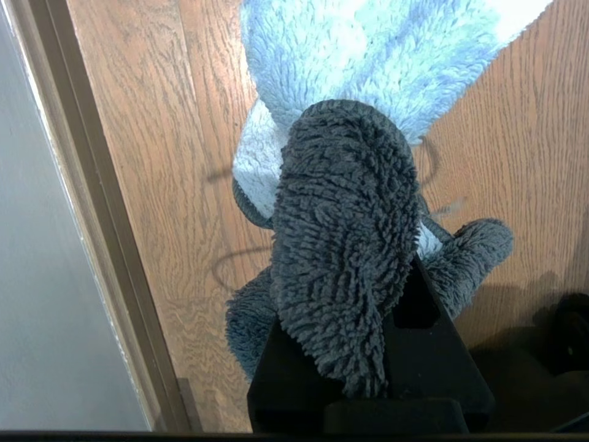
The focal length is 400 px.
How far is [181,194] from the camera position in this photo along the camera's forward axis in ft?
1.738

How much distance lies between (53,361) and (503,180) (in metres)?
0.557

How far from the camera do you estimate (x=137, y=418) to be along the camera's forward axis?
0.568 metres

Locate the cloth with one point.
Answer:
(345,245)

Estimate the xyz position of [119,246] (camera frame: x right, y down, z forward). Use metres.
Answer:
(-0.223, 0.033, 0.522)

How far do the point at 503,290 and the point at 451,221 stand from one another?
5.31 inches

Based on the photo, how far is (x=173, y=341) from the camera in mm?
623

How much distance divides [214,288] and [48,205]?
23.6 cm

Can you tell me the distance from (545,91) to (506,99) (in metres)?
0.043

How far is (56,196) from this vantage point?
1.456 feet

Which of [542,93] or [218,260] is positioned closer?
[542,93]

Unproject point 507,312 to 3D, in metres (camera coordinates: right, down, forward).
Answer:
(0.307, 0.132, 0.559)

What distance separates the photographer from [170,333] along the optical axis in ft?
2.025

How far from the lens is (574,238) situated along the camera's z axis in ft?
1.666

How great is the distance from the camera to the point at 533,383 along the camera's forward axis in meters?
0.434

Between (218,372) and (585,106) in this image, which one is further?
(218,372)

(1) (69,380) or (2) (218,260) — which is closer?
(1) (69,380)

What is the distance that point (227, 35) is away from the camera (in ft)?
1.489
